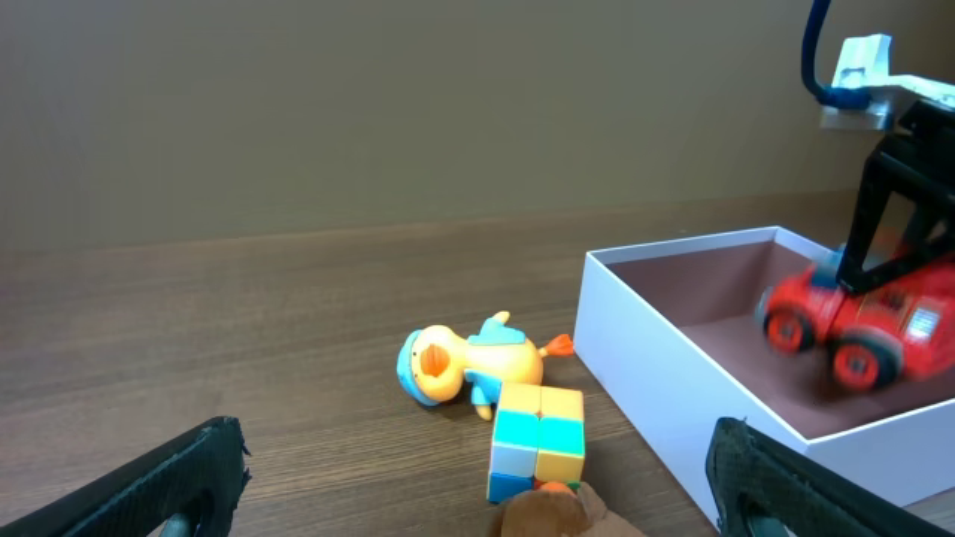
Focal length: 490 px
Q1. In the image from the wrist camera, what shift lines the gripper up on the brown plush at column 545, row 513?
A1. That's 2.9 centimeters right and 11.3 centimeters down.

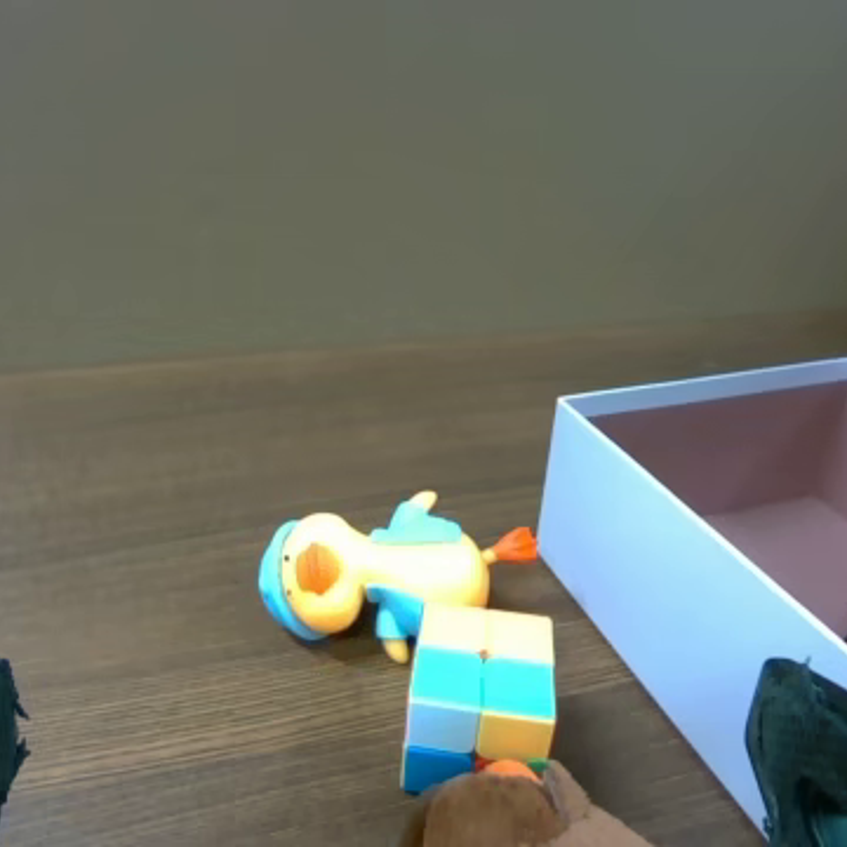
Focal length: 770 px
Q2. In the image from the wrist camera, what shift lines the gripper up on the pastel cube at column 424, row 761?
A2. That's 1.3 centimeters right and 15.0 centimeters down.

